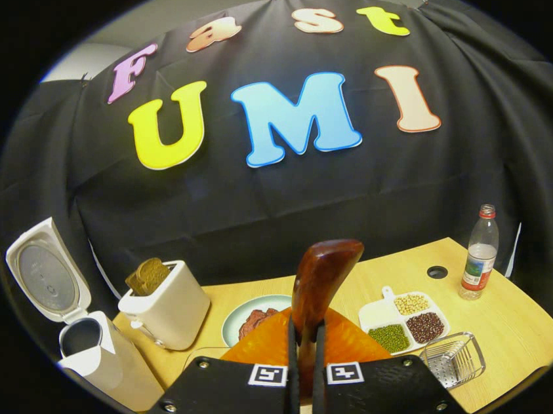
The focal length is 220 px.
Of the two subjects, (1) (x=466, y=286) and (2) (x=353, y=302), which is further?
(2) (x=353, y=302)

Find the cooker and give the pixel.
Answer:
(95, 359)

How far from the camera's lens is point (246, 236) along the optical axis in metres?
0.738

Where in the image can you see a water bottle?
[476,255]

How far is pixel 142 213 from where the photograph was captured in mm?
741

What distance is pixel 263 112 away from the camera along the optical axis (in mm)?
635

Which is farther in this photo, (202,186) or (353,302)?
(202,186)

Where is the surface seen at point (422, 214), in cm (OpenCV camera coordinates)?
(52.2, 2.3, 62.4)

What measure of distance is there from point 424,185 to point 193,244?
884 millimetres

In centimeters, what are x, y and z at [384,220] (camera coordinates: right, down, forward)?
(37.2, 5.0, 66.0)

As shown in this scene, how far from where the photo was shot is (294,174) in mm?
672

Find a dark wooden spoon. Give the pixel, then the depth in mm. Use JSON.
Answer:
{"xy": [320, 278], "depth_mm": 85}

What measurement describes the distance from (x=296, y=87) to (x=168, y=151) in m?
0.512

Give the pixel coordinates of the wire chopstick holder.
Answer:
[456,357]

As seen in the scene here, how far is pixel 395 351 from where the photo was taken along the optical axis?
0.232 metres

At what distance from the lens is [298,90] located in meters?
0.605

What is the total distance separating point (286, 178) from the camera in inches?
26.69

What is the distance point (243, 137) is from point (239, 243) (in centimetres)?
41.8

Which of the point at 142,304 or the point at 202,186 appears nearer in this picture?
the point at 142,304

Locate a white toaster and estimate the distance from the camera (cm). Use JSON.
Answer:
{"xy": [164, 310], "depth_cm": 34.9}

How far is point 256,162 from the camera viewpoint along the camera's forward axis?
0.677 metres

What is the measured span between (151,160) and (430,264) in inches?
39.90
